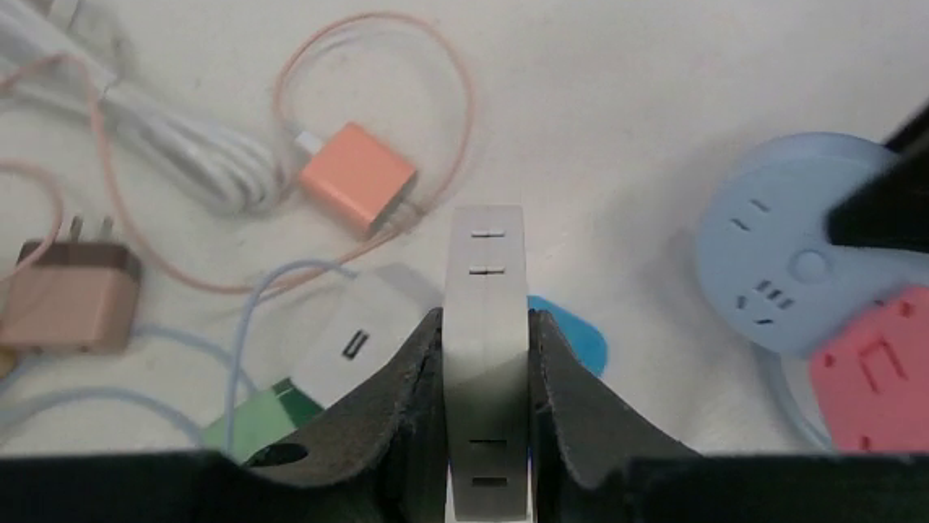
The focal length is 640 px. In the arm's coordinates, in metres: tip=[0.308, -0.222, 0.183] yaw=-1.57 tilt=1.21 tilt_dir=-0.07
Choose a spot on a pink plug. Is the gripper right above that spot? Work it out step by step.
Pink plug: at (911, 379)
Where the gripper would land: (495, 319)
Error right in the picture ≈ 0.160 m
Error up in the picture ≈ -0.006 m
Picture right, in the arm's axes = (cos(yaw), sin(yaw)) = (cos(-1.57), sin(-1.57)) = (0.001, -1.000)
Picture up, in the arm's axes = (-sin(yaw), cos(yaw)) = (1.000, 0.001)
Move = error right · picture right + error up · picture up = 0.160 · (0.001, -1.000) + (-0.006) · (1.000, 0.001) = (-0.006, -0.160) m
Target = tip + move = (0.308, -0.222) + (-0.006, -0.160) = (0.302, -0.382) m
Length of the move = √((-0.006)² + (-0.160)²) = 0.160 m
Lined up (within 0.02 m)? 0.160 ≥ 0.02, so no
